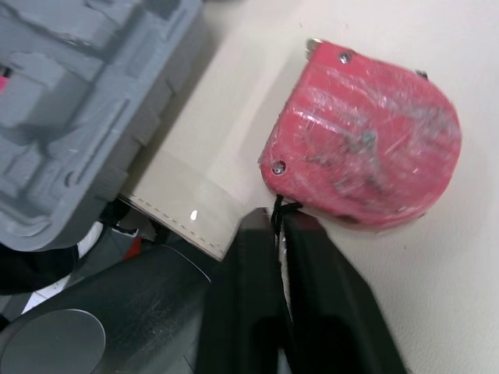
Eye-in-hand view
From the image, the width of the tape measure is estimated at 54 millimetres.
